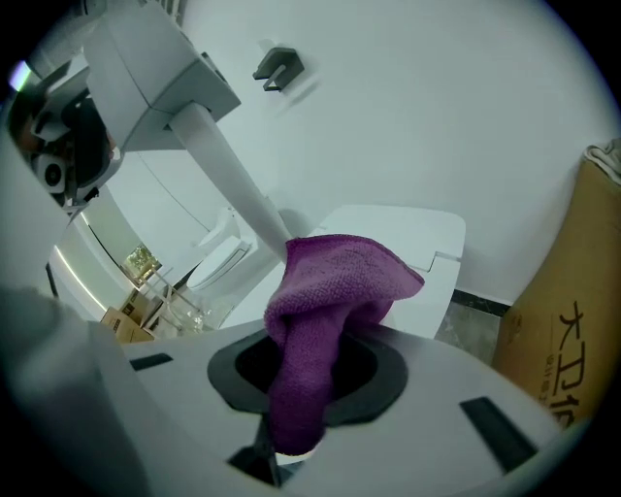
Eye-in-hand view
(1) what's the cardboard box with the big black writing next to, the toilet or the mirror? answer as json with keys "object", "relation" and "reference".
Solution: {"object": "cardboard box", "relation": "next to", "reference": "toilet"}
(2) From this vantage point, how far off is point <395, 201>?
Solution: Maybe 44.7cm.
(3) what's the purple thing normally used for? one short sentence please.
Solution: it's normally used for wiping and cleaning surfaces.
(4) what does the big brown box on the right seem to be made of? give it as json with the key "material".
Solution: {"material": "cardboard"}
